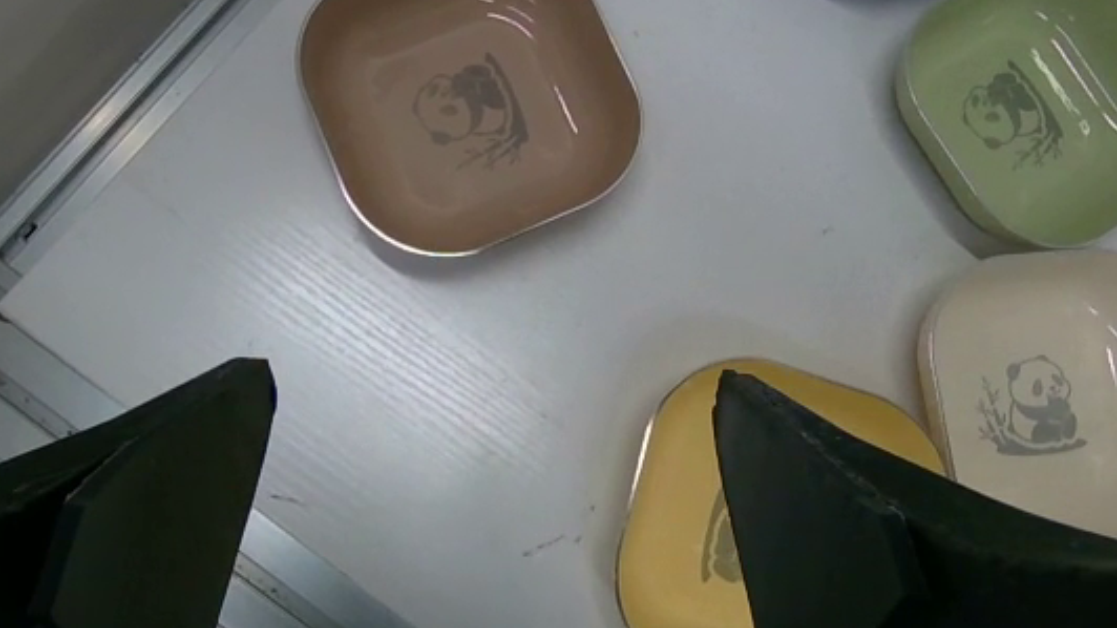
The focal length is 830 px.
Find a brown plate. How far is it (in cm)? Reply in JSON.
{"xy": [471, 93], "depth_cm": 40.7}
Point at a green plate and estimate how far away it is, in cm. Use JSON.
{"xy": [1046, 103], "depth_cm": 44.8}
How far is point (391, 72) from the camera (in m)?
0.404
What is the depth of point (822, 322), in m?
0.408
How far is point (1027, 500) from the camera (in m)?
0.403
